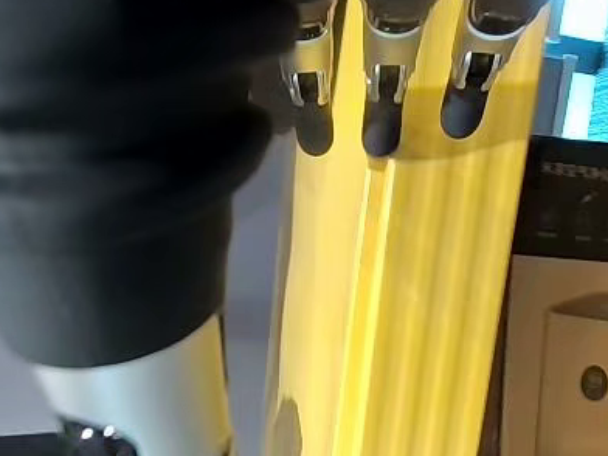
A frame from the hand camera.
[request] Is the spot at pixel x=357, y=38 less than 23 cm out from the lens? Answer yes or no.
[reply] yes
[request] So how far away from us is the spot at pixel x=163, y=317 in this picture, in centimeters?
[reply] 7.7 cm
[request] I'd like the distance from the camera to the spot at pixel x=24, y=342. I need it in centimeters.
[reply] 7.4 cm
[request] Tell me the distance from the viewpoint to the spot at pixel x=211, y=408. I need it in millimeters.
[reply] 95 mm
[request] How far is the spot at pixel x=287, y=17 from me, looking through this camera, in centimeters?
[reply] 6.1 cm
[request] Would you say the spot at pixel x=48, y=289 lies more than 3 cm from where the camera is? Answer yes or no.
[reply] yes
